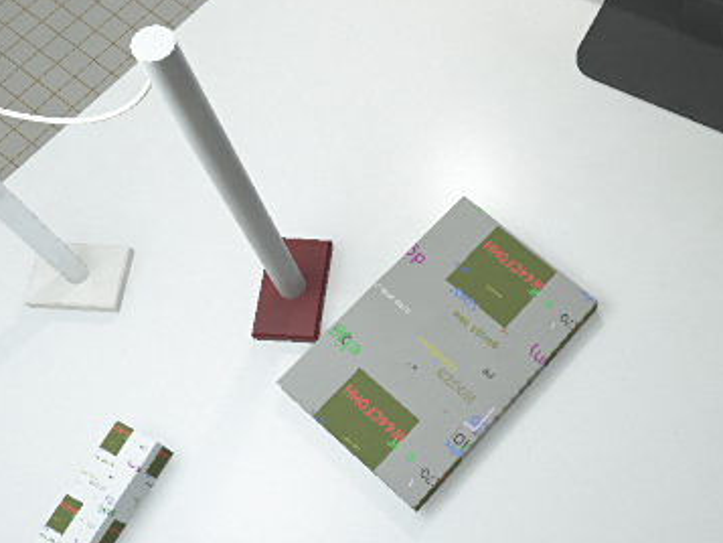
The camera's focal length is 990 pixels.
Euclidean distance the spot at <693, 86> to the book at <438, 351>: 14.7 inches
camera range to the book at <438, 351>: 34.4 inches
the spot at <434, 84> range from camera: 39.5 inches
